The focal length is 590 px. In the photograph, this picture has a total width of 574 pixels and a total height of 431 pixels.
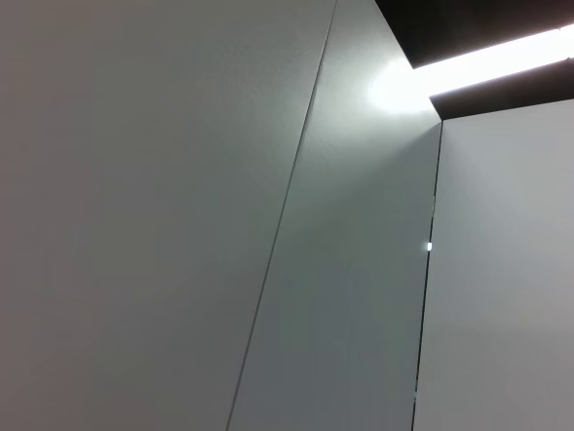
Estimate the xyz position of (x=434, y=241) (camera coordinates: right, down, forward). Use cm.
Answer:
(26.4, 4.6, 107.5)

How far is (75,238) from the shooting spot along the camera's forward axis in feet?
1.41

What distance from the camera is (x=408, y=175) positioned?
3.353 feet

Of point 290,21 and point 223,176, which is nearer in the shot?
point 223,176

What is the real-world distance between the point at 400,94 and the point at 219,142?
52.8 cm

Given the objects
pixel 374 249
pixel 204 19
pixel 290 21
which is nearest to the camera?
pixel 204 19

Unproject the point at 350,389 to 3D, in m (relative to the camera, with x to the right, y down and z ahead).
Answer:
(0.081, 0.223, 0.766)

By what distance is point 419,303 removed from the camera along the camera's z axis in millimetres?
1000

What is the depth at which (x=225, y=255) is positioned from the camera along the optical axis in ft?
1.88

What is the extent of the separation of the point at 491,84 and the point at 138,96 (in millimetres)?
3131

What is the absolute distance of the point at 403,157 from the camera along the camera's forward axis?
1.01m

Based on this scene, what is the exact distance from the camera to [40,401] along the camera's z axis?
395 mm

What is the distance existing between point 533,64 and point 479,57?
0.25 metres

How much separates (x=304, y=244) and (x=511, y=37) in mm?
2837

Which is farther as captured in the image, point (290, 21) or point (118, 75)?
point (290, 21)

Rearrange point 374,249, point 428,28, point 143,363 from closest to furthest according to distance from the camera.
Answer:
point 143,363 < point 374,249 < point 428,28

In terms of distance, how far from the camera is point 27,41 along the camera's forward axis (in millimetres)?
416

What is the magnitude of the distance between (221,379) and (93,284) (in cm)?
17.2

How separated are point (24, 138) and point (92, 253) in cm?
9.4

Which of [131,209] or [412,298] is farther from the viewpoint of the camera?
[412,298]

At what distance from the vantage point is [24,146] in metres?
0.41

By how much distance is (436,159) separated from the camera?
115.3cm

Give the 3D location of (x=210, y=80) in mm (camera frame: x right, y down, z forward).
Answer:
(-74, -132, 578)
